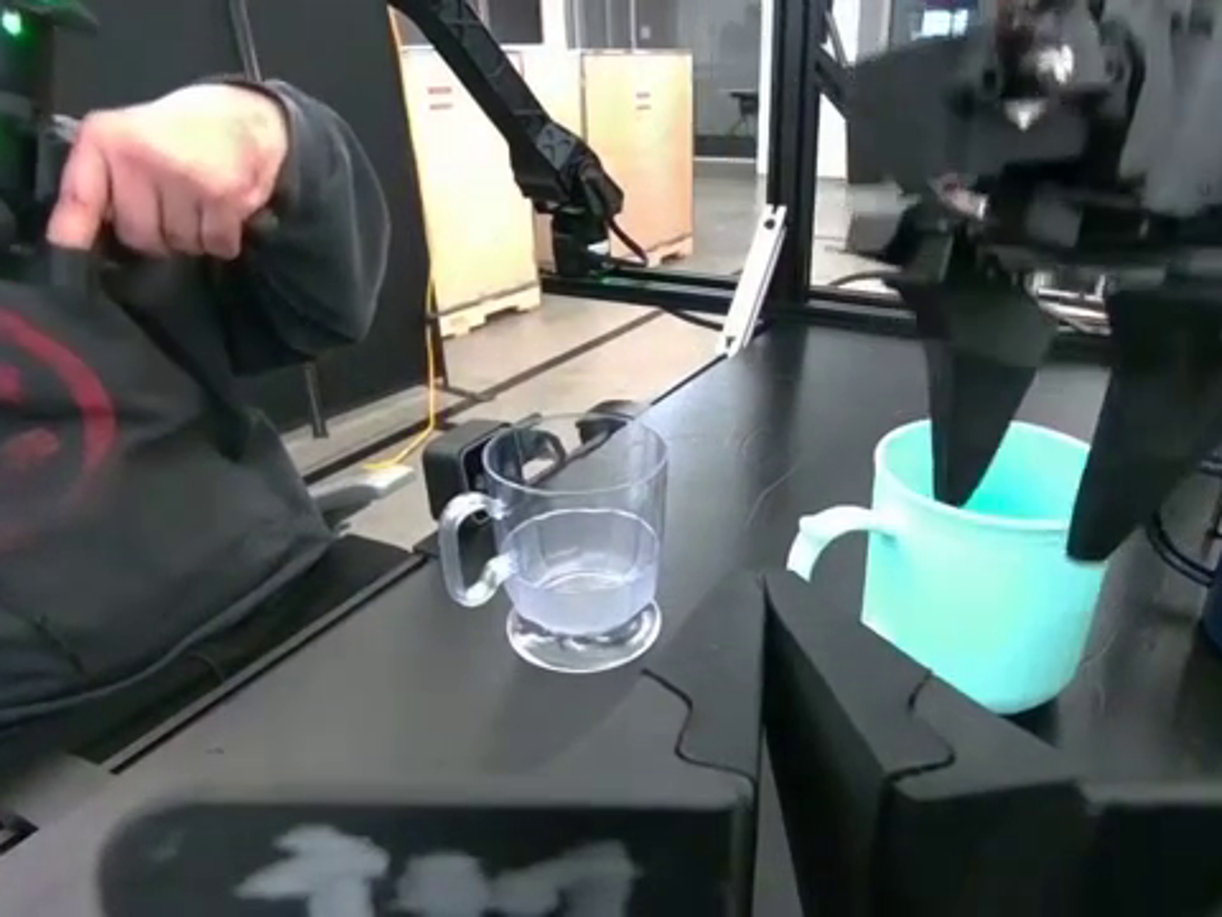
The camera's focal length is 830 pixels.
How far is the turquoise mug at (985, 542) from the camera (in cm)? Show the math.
True size: about 9.4 cm
Edge pixels: (874, 463), (1090, 616)
Size in pixels = sqrt((1090 - 874)^2 + (616 - 463)^2) = 265 px
Distance = focal length * true size / size in pixels = 830 * 9.4 / 265 = 29.4 cm
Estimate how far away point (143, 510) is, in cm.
65.6
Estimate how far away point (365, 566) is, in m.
0.837
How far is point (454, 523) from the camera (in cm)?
29.7
